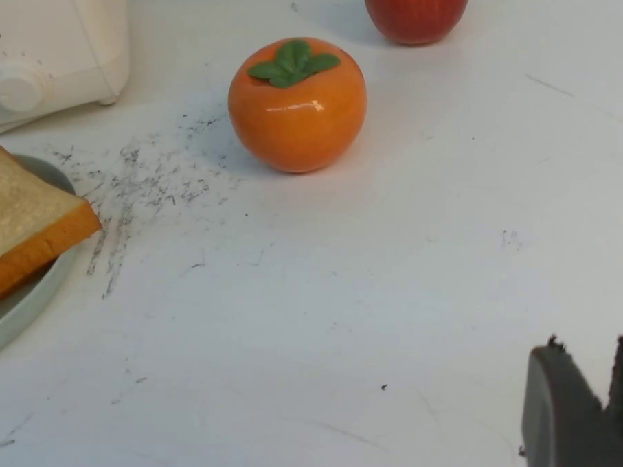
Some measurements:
Query: Which one is farther, camera-wise: point (474,93) or point (189,403)?
Result: point (474,93)
Query: Need depth of point (13,260) from the camera. Measure in cm. Just the number.
Result: 30.2
Query: Guess how far point (143,316) is from the lens. Measure in cm. Just the number.
Result: 30.8
Query: Estimate the true distance between point (143,316) and point (494,420). Measure in cm. Just the number.
Result: 17.1
Query: Estimate the true distance between point (474,93) and point (425,317). Measure in cm. Just the number.
Result: 19.6
